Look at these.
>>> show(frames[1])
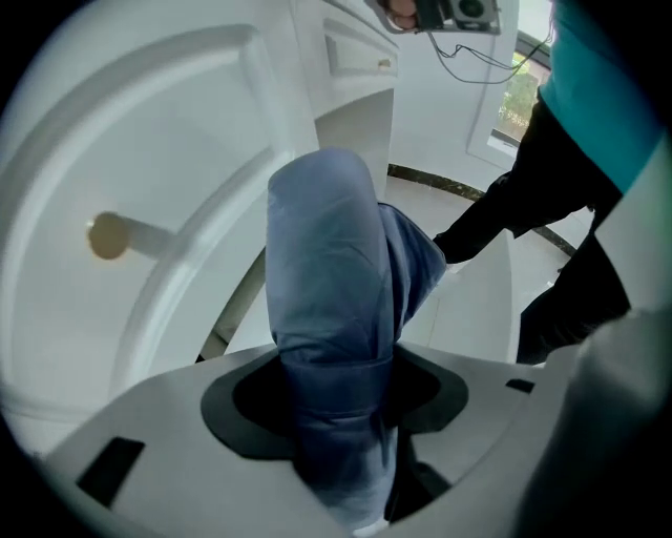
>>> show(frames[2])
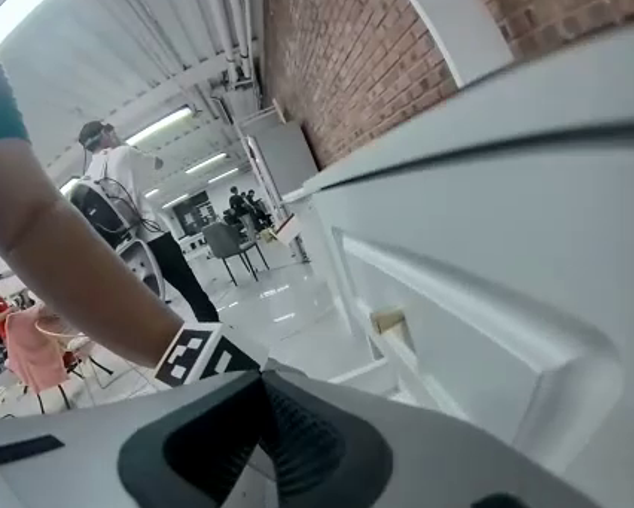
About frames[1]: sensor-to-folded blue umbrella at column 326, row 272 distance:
8.3 cm.
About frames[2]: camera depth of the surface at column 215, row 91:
287.6 cm.
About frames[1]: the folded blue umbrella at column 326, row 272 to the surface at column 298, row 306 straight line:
2.4 cm.
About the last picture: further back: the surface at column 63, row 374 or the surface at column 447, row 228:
The surface at column 63, row 374.
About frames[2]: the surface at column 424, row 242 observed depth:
13.0 cm.
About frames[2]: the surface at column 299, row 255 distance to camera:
266.4 cm.
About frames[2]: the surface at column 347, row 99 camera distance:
130.9 cm.
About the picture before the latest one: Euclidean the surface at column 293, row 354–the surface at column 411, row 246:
10.5 cm.
